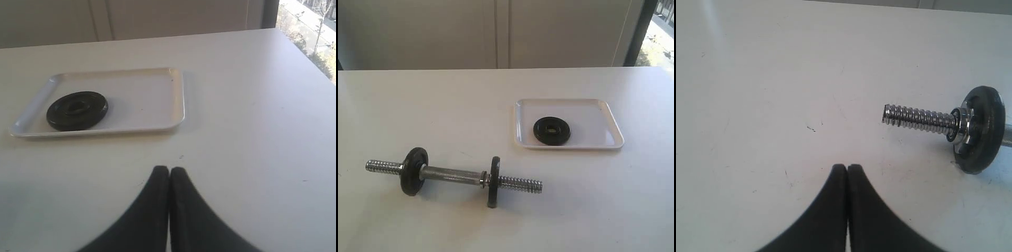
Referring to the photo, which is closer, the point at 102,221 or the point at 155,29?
the point at 102,221

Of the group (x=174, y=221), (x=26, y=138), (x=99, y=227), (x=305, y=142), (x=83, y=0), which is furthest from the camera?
(x=83, y=0)

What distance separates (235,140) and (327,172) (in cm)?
10.8

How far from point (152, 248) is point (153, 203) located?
23 mm

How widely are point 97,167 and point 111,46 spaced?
1.352 feet

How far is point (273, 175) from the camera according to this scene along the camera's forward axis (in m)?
0.315

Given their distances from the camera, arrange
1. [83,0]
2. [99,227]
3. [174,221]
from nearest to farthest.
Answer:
1. [174,221]
2. [99,227]
3. [83,0]

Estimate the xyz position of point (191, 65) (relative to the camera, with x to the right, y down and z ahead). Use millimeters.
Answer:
(48, -122, 554)

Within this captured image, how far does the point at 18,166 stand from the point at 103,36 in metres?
0.556

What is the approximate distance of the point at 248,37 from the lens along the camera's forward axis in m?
0.631

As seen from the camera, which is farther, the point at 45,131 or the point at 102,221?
the point at 45,131

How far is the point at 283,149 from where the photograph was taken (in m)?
0.346

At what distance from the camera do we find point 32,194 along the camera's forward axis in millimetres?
328

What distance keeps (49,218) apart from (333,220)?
0.282 metres

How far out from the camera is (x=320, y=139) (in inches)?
13.94

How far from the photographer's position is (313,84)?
454mm

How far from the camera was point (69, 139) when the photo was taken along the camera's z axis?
40.2cm

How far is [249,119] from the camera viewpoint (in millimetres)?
400

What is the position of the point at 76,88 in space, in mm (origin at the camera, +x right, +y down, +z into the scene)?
(-171, -70, 520)

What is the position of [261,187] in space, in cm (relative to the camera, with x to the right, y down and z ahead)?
(10.1, 6.6, 30.5)

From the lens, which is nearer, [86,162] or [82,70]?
[86,162]

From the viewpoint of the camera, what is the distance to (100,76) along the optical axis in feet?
1.804

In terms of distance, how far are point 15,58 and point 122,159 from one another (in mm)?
485
